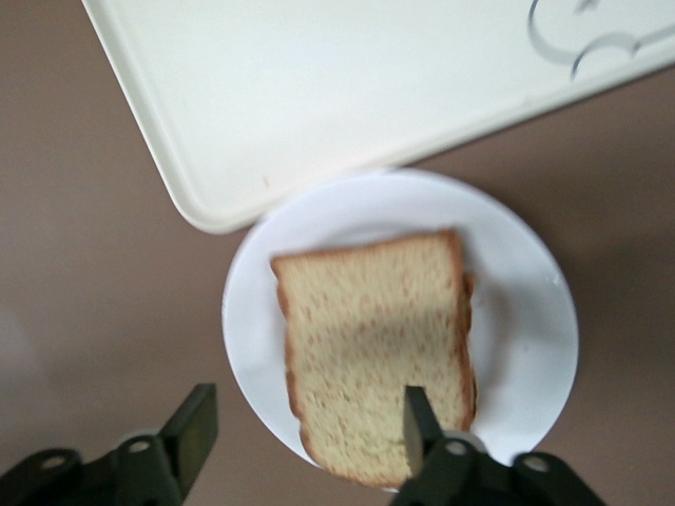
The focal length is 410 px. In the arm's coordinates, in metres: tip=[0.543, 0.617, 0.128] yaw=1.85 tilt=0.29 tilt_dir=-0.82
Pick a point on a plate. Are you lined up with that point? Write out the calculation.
Plate: at (527, 317)
Going straight down, the gripper lands at: (355, 324)
Error right in the picture ≈ 0.099 m
Error up in the picture ≈ 0.001 m
Picture right, in the arm's axes = (cos(yaw), sin(yaw)) = (cos(1.85), sin(1.85)) = (-0.276, 0.961)
Picture up, in the arm's axes = (-sin(yaw), cos(yaw)) = (-0.961, -0.276)
Move = error right × picture right + error up × picture up = 0.099 × (-0.276, 0.961) + 0.001 × (-0.961, -0.276) = (-0.028, 0.095) m
Target = tip + move = (0.543, 0.617) + (-0.028, 0.095) = (0.515, 0.712) m
Length of the move = √((-0.028)² + 0.095²) = 0.099 m
Lined up (within 0.02 m)? 0.099 ≥ 0.02, so no
